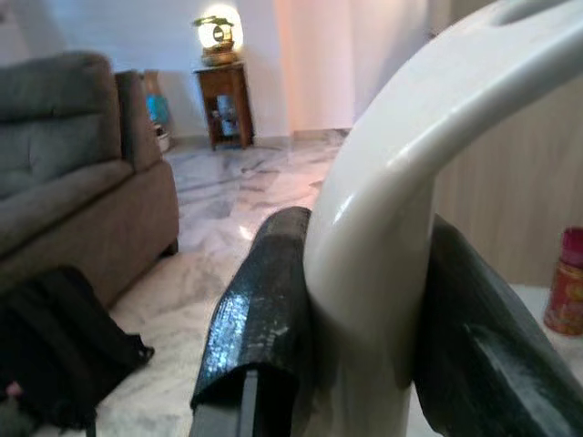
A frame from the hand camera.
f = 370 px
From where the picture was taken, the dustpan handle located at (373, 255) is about 5.5 cm away.
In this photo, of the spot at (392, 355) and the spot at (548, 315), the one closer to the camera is the spot at (392, 355).
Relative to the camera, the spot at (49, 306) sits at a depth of 95.6 cm.
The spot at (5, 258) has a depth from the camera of 91.1 cm.
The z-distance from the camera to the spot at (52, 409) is 93.8 cm.
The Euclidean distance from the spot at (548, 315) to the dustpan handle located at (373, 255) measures 125.6 cm.
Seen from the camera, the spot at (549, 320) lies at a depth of 104.7 cm.
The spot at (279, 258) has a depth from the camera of 6.4 cm.
